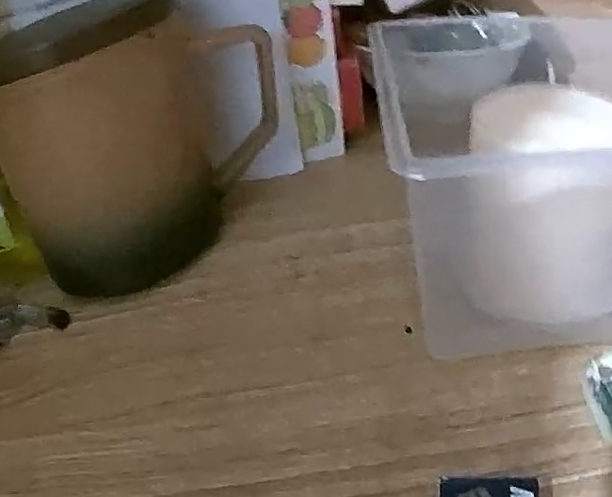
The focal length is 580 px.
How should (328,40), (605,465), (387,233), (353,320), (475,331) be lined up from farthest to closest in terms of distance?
(328,40) > (387,233) > (353,320) > (475,331) > (605,465)

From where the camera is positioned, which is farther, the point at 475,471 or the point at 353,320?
the point at 353,320

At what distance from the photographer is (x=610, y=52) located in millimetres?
259

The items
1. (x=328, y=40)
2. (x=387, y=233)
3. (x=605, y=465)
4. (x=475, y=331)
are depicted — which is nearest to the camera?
(x=605, y=465)

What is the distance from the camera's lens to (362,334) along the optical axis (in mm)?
197

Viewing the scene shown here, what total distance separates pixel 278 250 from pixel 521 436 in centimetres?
13.2

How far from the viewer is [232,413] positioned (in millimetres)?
178

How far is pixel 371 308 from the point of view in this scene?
0.208 m

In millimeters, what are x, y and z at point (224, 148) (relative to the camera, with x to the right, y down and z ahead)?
(-39, -48, 273)

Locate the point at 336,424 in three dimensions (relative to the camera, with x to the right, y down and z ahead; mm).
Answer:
(9, 52, 167)

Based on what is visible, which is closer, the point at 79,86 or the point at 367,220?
the point at 79,86

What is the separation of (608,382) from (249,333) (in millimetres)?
124

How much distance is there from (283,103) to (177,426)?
170 millimetres

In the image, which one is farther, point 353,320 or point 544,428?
point 353,320

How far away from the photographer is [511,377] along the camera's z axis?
170 millimetres

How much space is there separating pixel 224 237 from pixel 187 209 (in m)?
0.030

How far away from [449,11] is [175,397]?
25.2cm

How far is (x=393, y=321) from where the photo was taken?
0.200 metres

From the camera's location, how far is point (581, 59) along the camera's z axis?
26.4 cm

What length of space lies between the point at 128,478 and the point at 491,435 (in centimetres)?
11.2

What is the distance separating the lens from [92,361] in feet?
0.692

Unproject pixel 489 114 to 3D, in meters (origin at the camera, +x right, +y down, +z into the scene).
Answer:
(0.055, -0.043, 0.171)

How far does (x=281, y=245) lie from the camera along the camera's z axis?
25.1 centimetres
